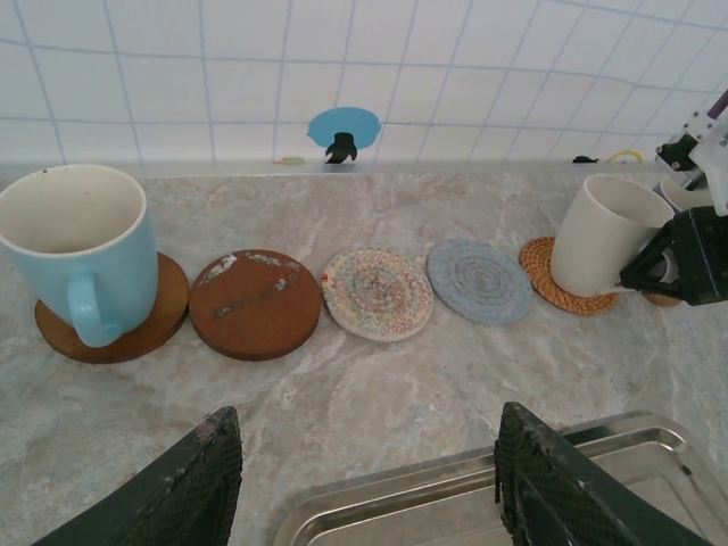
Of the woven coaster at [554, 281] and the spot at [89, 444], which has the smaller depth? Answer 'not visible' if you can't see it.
the spot at [89, 444]

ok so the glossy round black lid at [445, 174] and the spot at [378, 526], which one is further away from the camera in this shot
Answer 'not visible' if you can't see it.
not visible

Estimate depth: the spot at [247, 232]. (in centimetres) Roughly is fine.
44 centimetres

